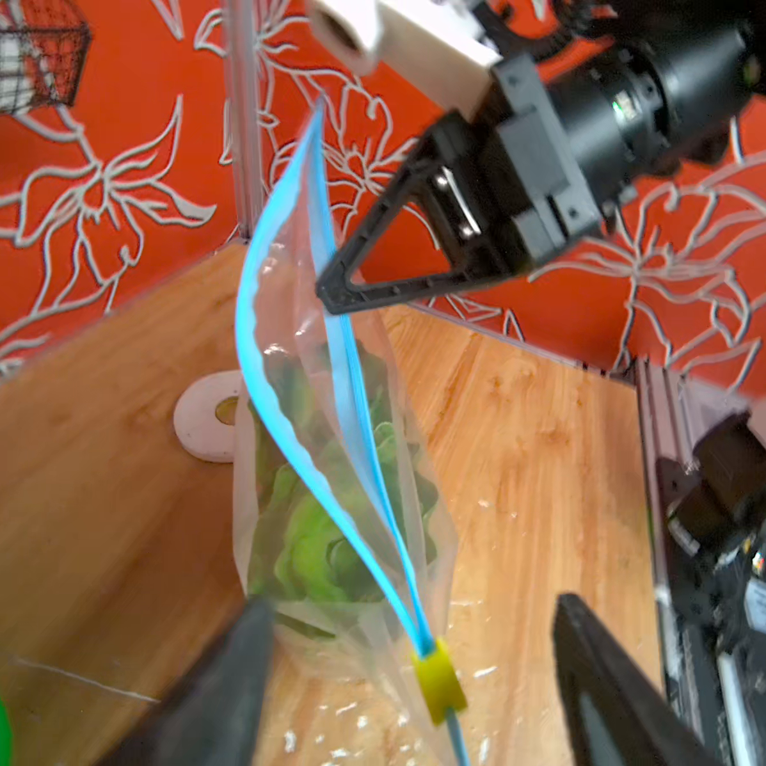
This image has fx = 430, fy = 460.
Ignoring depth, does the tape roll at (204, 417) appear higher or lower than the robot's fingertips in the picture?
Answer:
The tape roll at (204, 417) is higher in the picture.
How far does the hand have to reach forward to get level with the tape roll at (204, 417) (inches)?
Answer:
I'd say 13.2in.
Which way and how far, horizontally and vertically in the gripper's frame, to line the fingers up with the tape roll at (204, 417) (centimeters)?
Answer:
To center the tape roll at (204, 417) on the tool axis, the gripper moves 22.8cm to the left and 16.5cm down.
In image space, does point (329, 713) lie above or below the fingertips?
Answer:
In the photo, point (329, 713) is below the fingertips.
